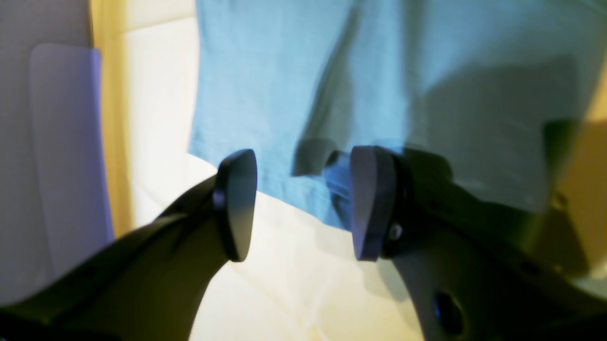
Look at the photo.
How far into the scene is the surface at (464, 83), counting from the camera, in mm? No need to be exact. -> 110
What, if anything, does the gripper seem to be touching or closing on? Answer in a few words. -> Blue fabric, between its open fingers
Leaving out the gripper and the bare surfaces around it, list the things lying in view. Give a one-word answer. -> Cloth
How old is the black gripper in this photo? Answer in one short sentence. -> I can't tell its age from the photo.
